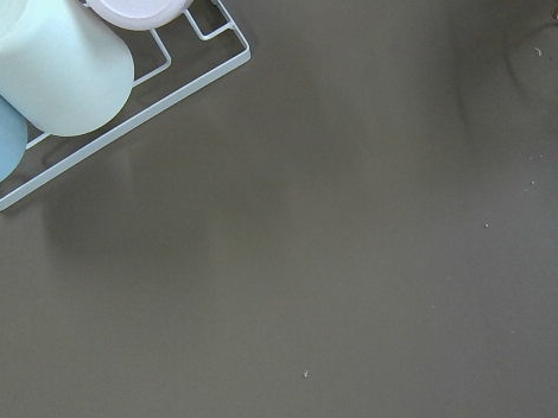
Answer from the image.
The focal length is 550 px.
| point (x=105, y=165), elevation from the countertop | 0 centimetres |
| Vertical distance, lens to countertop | 40 centimetres |
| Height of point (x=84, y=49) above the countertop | 13 centimetres |
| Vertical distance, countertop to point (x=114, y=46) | 11 centimetres |
